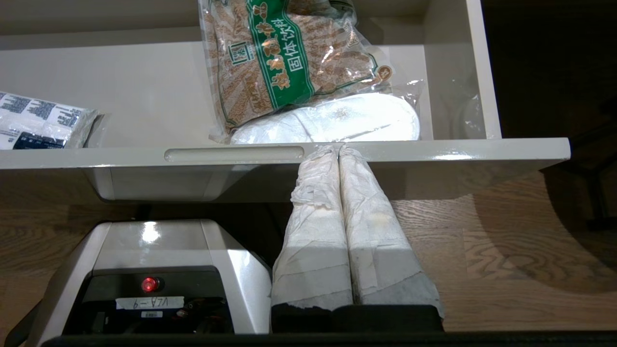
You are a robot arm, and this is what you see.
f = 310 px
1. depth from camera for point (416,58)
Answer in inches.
17.3 in
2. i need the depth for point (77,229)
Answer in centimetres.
86.1 cm
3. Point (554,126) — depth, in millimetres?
927 mm
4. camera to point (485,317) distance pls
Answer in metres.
0.787 m
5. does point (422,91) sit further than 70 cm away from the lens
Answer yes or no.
No
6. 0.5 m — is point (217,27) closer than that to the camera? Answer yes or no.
Yes
